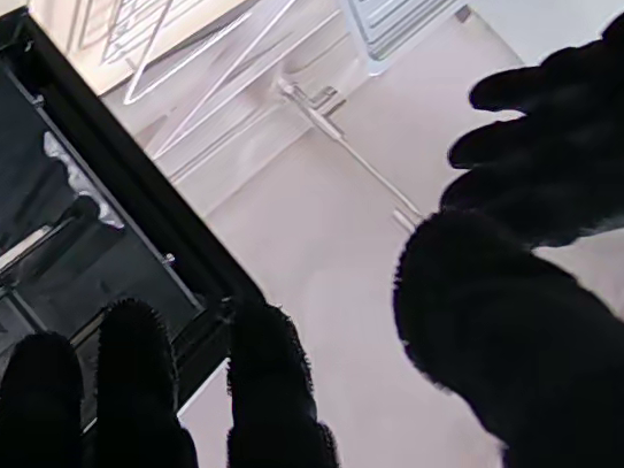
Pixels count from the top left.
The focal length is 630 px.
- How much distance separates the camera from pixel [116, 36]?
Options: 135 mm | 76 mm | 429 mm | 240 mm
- 429 mm
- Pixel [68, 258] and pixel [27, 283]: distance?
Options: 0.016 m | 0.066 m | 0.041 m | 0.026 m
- 0.066 m
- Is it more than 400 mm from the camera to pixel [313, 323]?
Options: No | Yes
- Yes
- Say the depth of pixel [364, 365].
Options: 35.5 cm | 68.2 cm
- 68.2 cm
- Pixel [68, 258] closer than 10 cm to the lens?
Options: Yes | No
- No
